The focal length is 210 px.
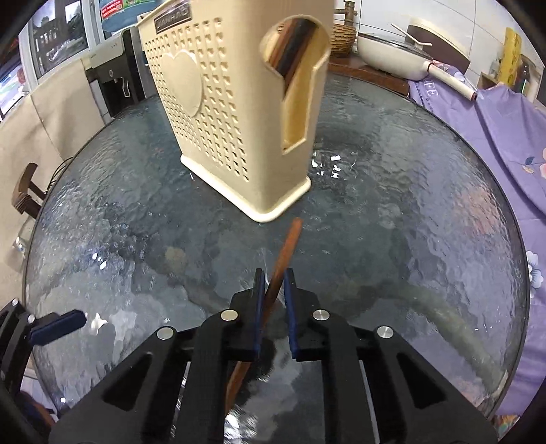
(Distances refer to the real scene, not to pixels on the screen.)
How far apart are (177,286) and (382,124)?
32.3 cm

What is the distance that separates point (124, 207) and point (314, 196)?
183 mm

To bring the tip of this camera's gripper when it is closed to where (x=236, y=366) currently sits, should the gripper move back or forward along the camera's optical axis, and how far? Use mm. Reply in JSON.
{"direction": "back", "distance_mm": 35}

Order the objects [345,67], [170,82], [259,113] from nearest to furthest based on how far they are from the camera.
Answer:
[259,113] < [170,82] < [345,67]

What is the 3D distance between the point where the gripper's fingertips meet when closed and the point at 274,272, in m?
0.004

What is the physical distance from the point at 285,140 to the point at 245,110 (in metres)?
0.04

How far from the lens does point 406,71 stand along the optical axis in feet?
1.43

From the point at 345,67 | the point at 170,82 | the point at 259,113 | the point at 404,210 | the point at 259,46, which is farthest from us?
the point at 345,67

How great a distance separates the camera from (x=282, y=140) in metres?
0.11

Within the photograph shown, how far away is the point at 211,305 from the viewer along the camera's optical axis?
122 mm

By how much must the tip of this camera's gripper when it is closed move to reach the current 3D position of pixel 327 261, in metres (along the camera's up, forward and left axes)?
(0.008, 0.009, -0.036)

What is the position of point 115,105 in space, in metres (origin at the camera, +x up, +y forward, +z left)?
(0.567, 0.700, 0.775)

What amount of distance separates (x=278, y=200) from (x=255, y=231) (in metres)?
0.03

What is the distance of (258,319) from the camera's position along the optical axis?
80 millimetres

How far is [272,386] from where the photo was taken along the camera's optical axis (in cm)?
9.2

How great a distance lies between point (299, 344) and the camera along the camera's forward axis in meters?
0.07

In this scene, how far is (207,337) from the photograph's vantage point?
6.4cm

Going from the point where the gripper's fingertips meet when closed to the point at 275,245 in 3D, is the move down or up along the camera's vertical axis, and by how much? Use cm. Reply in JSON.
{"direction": "up", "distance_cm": 1.9}

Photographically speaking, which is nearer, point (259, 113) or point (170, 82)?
point (259, 113)

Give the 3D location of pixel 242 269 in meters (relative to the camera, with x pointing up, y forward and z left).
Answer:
(-0.033, 0.136, 0.020)

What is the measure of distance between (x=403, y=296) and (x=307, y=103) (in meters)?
0.14

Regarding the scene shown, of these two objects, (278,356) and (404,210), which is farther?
(404,210)

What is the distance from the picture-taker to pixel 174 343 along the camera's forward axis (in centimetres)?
6.0

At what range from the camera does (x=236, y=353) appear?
0.07m

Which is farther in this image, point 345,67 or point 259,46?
point 345,67

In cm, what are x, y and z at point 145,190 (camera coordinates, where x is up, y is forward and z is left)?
(3.1, 18.5, 12.9)

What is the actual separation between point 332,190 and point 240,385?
0.16 metres
